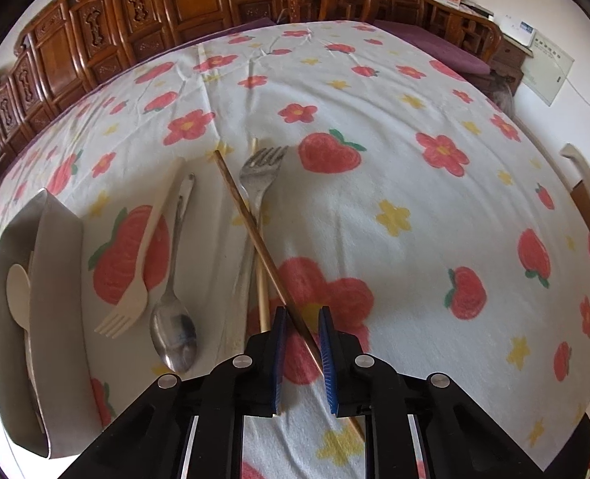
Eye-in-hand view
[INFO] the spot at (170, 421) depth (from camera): 4.9 cm
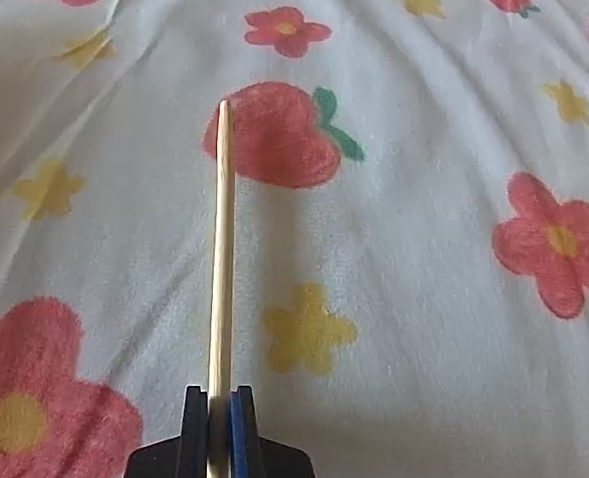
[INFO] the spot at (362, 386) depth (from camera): 13.7 cm
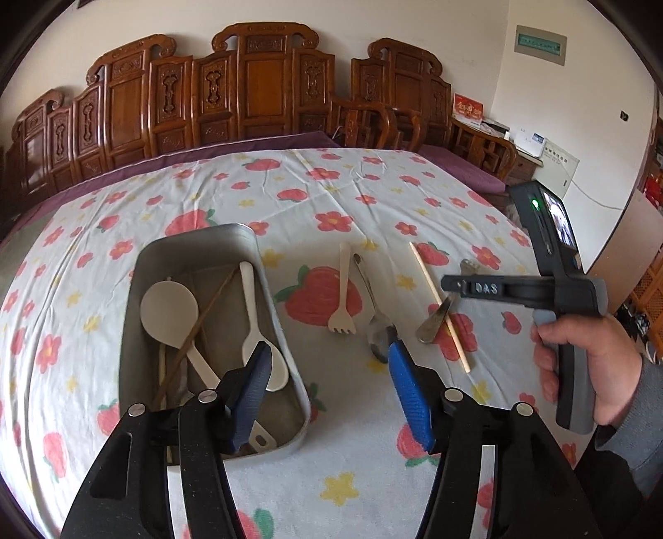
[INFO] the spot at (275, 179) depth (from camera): 44.5 cm
